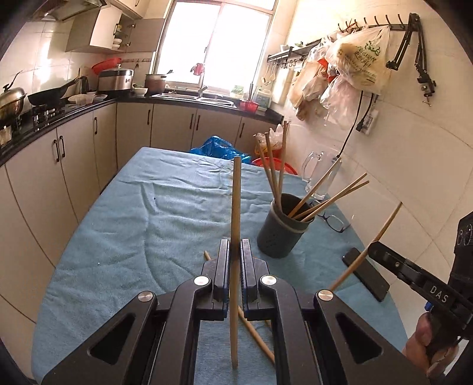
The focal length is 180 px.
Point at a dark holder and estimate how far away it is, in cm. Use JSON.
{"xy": [280, 233], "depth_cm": 29.8}
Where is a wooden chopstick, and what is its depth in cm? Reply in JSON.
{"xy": [360, 258], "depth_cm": 15.2}
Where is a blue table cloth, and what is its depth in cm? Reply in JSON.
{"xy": [145, 235], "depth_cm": 28.9}
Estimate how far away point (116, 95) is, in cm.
110.1
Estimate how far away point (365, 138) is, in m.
0.58
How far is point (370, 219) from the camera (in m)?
0.54
